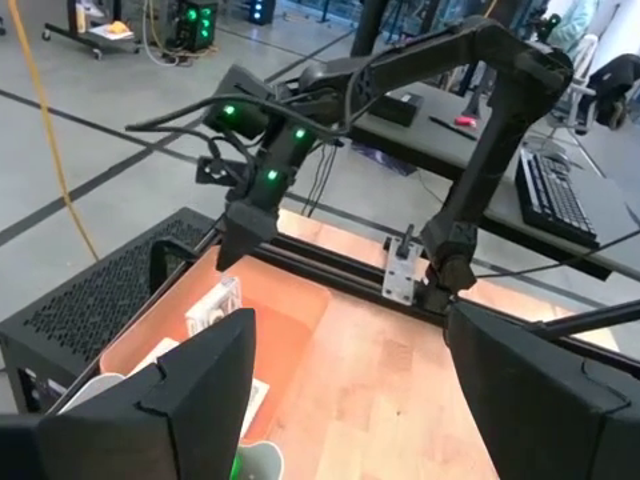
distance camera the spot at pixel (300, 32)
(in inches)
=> 230 inches
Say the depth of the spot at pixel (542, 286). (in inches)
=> 97 inches
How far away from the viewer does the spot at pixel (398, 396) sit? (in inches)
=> 22 inches
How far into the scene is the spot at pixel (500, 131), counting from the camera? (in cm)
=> 54 centimeters
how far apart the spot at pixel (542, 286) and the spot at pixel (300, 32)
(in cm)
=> 480 centimeters
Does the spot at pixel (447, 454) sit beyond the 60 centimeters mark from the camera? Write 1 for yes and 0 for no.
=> 0
